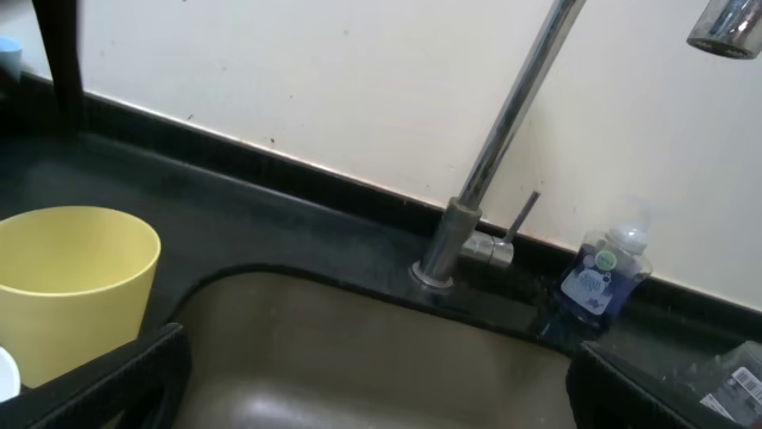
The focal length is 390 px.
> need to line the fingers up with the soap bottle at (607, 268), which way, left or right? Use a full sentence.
From the hand's current position, the soap bottle at (607, 268) is to the right.
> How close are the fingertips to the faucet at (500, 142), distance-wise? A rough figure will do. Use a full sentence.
The straight-line distance between the gripper tips and the faucet at (500, 142) is 12 in.
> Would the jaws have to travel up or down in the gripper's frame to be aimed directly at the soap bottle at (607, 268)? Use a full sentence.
In the tool frame, pointing straight at the soap bottle at (607, 268) requires the gripper to move down.
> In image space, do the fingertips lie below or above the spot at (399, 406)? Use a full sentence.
In the image, the fingertips are above the spot at (399, 406).
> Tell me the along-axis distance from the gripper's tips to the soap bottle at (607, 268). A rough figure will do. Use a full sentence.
Counting only the direction the gripper points, the soap bottle at (607, 268) is ahead of the jaw tips by 12 in.
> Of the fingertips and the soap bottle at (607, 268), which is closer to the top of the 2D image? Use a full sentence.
The soap bottle at (607, 268) is nearer the top of the 2D image than the fingertips.
